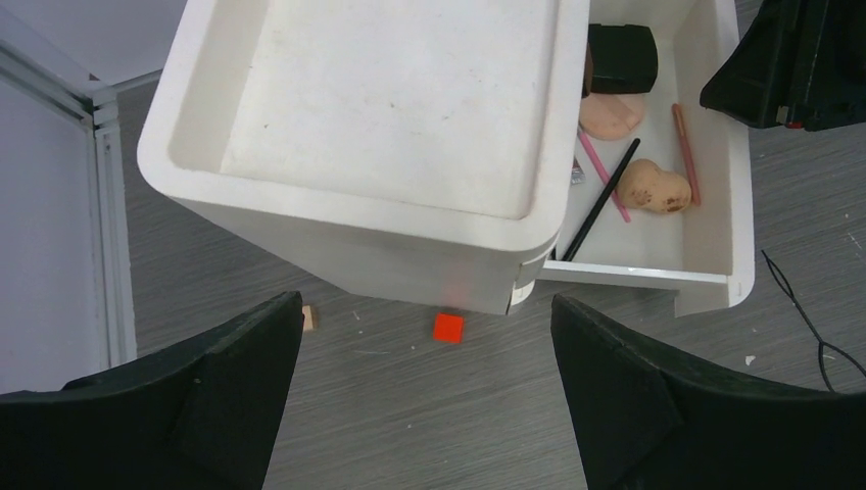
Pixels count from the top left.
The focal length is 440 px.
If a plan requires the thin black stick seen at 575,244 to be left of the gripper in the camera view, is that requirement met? no
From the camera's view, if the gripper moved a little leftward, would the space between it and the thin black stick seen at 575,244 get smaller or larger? larger
